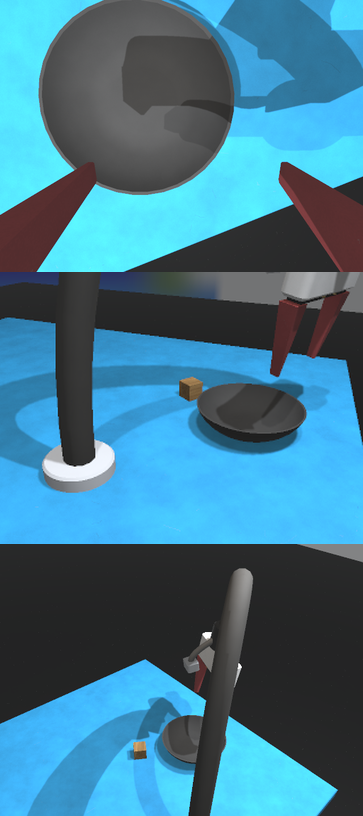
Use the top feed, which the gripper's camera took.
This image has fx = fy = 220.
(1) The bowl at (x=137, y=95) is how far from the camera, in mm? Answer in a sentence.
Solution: Along the camera's viewing axis, the bowl at (x=137, y=95) is 221 millimeters out.
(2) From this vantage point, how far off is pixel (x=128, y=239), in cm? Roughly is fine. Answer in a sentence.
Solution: Relative to the camera, pixel (x=128, y=239) sits at a depth of 25 centimeters.
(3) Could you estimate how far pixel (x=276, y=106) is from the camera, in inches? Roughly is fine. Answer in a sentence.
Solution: Pixel (x=276, y=106) appears at a camera distance of 9 inches.
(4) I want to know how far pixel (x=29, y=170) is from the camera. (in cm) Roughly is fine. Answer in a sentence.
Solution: Along the camera's viewing axis, pixel (x=29, y=170) is 24 centimeters out.
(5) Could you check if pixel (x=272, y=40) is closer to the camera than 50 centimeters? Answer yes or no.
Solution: Yes
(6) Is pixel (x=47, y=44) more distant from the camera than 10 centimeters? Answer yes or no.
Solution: Yes
